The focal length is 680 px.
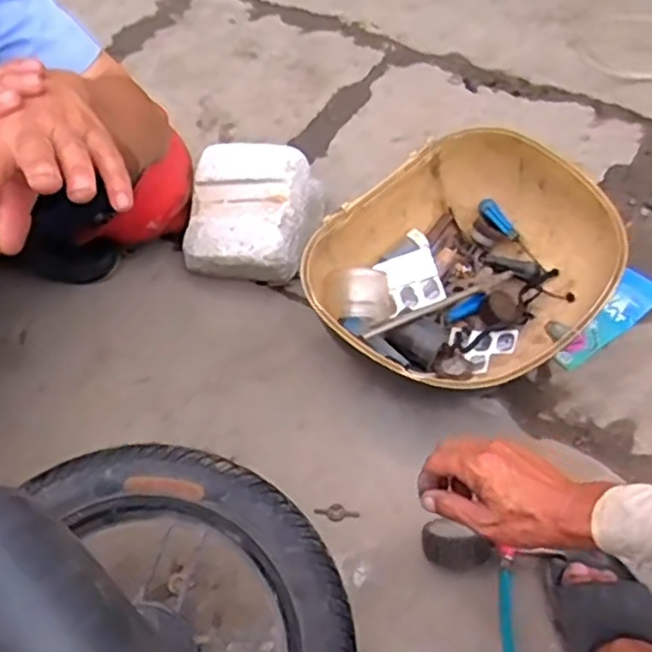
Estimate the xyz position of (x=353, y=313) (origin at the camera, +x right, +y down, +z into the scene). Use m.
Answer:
(0.036, -0.016, 0.888)

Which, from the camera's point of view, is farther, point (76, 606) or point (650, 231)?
point (650, 231)

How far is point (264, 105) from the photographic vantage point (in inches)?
49.51

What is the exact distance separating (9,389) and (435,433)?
576mm

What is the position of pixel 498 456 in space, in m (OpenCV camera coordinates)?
(0.146, 0.110, 0.576)

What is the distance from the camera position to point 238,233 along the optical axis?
38.29 inches

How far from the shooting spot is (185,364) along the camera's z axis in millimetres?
951

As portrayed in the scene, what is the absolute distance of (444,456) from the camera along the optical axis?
0.609 m

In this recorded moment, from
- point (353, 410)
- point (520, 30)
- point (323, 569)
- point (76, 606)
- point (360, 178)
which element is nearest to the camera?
point (76, 606)

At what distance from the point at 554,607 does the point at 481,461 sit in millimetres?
257

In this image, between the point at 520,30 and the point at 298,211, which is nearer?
the point at 298,211

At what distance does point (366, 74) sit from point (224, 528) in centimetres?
95.3

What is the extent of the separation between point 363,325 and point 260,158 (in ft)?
1.003

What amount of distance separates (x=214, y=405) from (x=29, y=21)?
19.38 inches

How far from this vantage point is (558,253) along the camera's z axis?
37.75 inches

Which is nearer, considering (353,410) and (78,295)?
(353,410)

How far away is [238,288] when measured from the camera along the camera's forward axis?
3.368 ft

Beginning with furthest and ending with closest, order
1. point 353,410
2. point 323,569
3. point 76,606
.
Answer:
point 353,410 → point 323,569 → point 76,606

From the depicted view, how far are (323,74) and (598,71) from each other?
0.492m

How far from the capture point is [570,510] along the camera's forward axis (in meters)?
0.543

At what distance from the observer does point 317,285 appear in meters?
0.879

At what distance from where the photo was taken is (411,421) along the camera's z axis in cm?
88.5

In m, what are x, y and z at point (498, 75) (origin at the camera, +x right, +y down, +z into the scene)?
(0.317, -0.458, 1.252)
